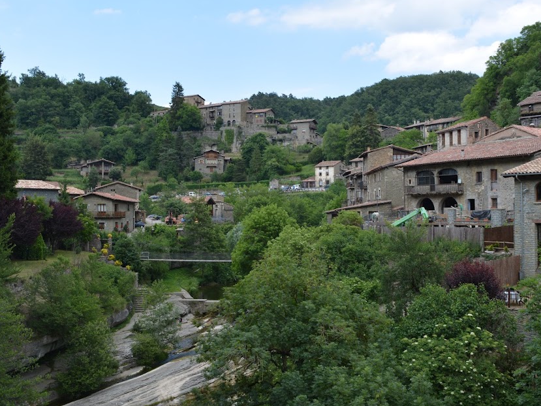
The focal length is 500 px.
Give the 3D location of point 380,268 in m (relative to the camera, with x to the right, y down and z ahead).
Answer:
(5.43, 3.22, 24.52)

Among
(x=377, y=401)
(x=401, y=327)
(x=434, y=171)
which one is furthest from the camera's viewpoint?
(x=434, y=171)

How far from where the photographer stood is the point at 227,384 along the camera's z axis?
1479 centimetres

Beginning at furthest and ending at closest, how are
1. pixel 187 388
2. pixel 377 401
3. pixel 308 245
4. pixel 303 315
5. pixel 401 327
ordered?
pixel 308 245
pixel 187 388
pixel 401 327
pixel 303 315
pixel 377 401

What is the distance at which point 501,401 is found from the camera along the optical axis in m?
14.8

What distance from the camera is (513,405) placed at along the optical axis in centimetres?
1485

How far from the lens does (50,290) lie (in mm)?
28509

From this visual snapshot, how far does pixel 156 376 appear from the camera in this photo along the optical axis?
28331 millimetres

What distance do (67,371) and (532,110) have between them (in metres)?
60.7

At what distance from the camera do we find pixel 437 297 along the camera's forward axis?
58.6ft

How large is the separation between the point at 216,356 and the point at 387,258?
12.5 m

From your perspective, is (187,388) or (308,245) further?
(308,245)

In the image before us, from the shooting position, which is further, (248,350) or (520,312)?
(520,312)

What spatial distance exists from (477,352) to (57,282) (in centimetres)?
2235

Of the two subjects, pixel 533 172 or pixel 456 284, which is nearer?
pixel 456 284

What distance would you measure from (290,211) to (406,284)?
40970 millimetres

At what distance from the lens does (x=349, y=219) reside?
39466mm

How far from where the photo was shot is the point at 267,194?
71.6 metres

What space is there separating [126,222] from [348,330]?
1974 inches

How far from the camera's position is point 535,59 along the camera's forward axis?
243 ft

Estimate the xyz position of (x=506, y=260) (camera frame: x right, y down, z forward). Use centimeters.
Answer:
(1166, 282, 2422)

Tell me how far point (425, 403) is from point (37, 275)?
24.3m

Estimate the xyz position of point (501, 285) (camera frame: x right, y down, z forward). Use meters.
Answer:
(10.52, 3.76, 22.40)
